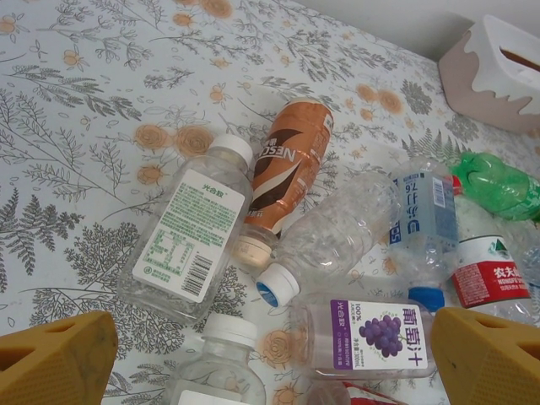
Q1. Left or right: where is the green-printed label located at <182, 252> relative to the jaws?
A1. Left, I think.

Q2. right of the claw: the white-labelled bottle located at <171, 274>? Return a boolean.
A2. False

Q3. how far ahead of the gripper tips is the green-printed label located at <182, 252> along its axis
A3. Estimated 13.2 cm.

